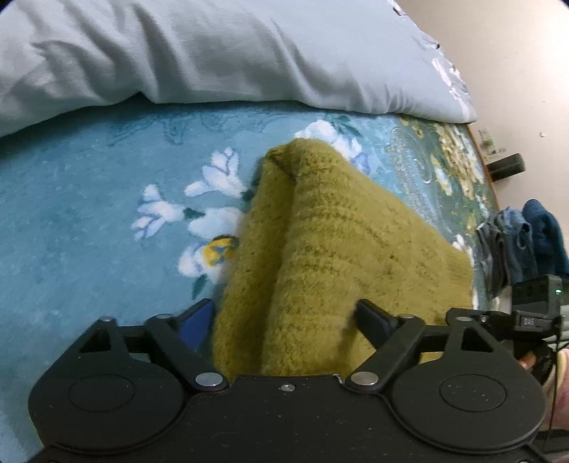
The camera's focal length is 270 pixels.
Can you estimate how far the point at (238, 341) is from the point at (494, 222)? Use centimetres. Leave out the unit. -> 69.7
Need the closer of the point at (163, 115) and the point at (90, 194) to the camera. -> point at (90, 194)
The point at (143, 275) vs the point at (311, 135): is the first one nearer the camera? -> yep
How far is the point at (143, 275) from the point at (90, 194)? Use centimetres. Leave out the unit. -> 5.7
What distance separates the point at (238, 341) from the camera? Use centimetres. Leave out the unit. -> 13.6
